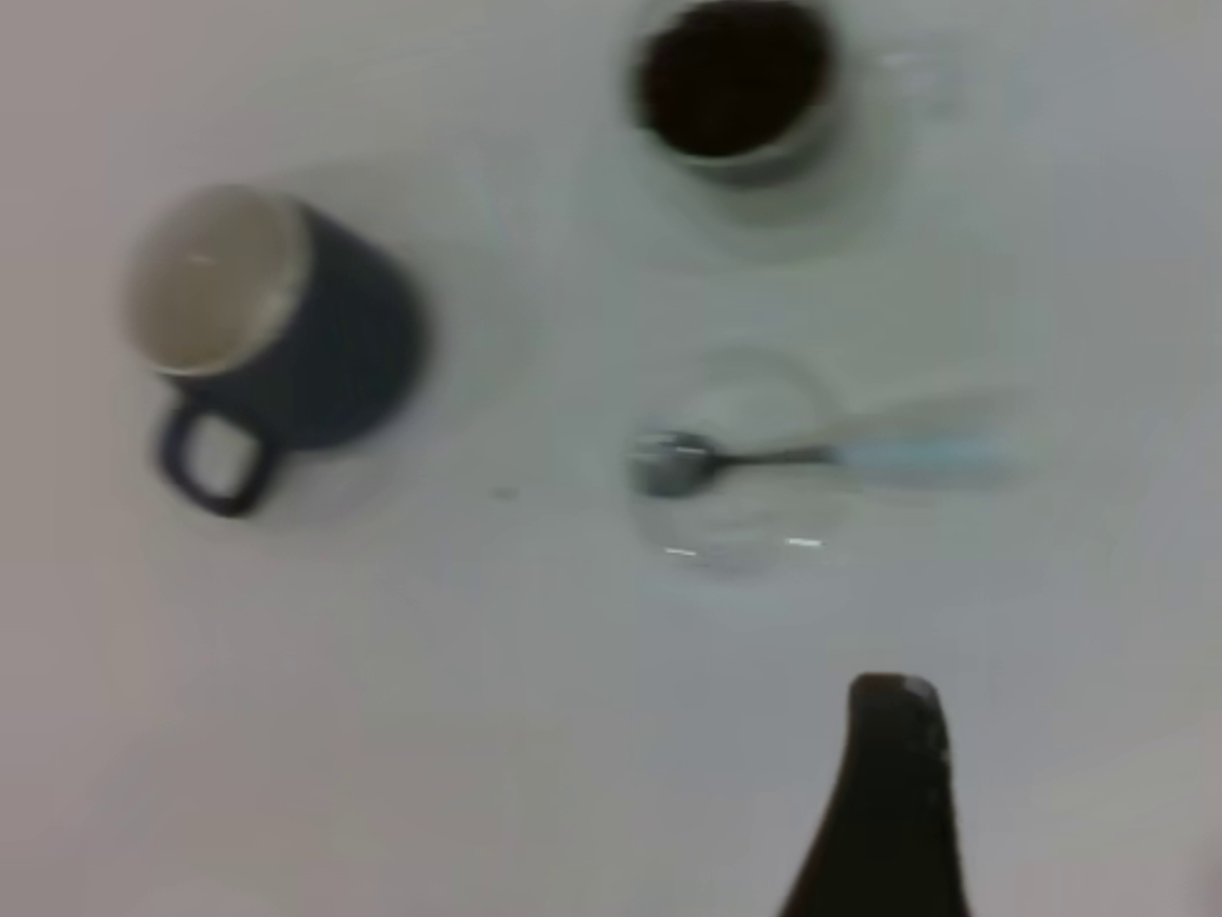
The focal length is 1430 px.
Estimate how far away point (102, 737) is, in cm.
57.6
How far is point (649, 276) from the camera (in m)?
0.579
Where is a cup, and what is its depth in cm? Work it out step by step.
Pixel: (285, 330)
Edges: (171, 210), (332, 445)
Apparent size = √((332 − 171)² + (445 − 210)²) = 285 px
Real size ≈ 10.7 cm
Distance = focal length × real size ÷ apparent size = 1430 × 10.7 ÷ 285 = 53.7 cm
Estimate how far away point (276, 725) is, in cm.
55.5
